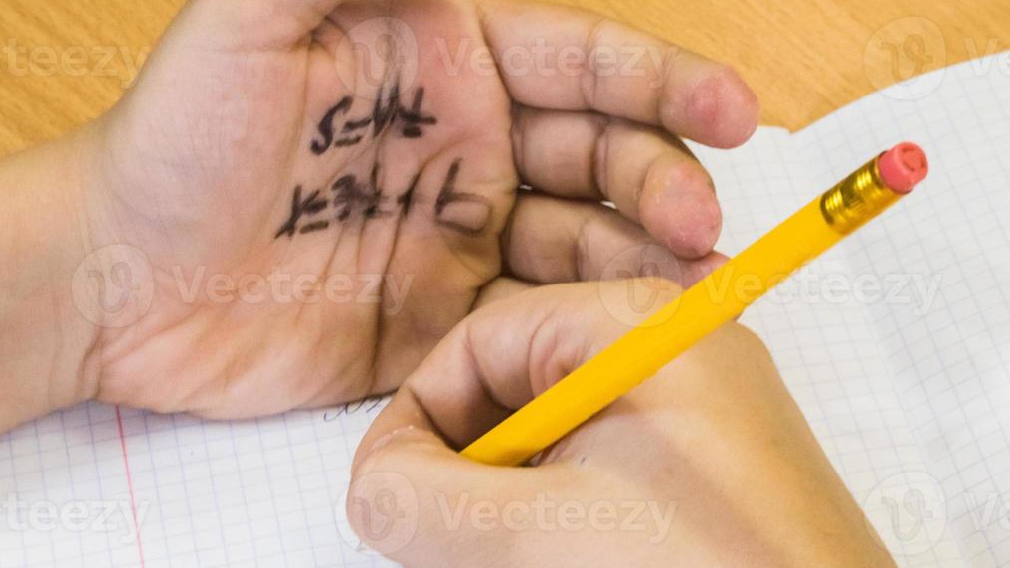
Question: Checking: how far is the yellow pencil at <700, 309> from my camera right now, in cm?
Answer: 39.3 centimeters

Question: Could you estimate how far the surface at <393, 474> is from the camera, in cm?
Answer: 43.5 centimeters

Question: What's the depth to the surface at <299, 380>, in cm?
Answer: 49.6 centimeters

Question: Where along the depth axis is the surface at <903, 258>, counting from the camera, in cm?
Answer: 52.1 centimeters

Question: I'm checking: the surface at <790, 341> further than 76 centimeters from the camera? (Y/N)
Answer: N

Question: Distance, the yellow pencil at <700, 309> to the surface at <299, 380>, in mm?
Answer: 133 millimeters

